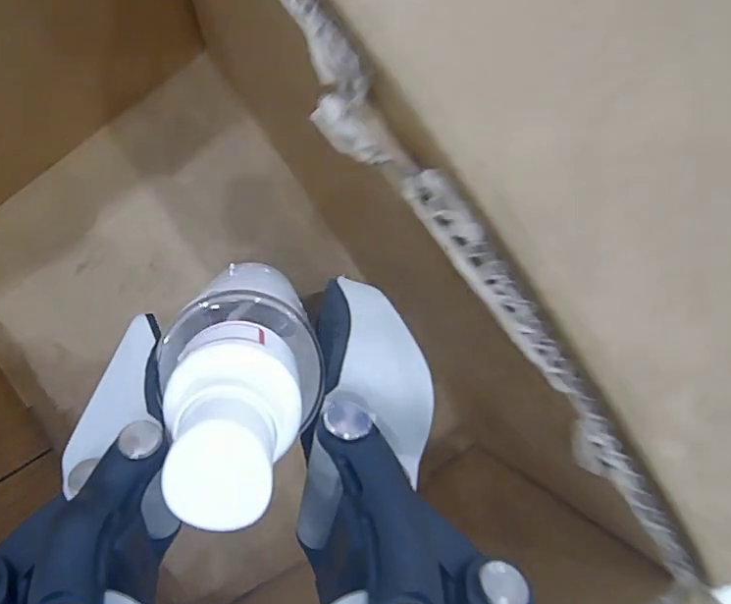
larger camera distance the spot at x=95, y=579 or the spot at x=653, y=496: spot at x=653, y=496
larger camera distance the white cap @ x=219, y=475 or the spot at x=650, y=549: spot at x=650, y=549
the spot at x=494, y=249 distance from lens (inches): 5
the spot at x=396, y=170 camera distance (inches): 6
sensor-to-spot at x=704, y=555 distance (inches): 6
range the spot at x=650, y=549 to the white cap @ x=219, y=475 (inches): 6
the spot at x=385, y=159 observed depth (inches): 6
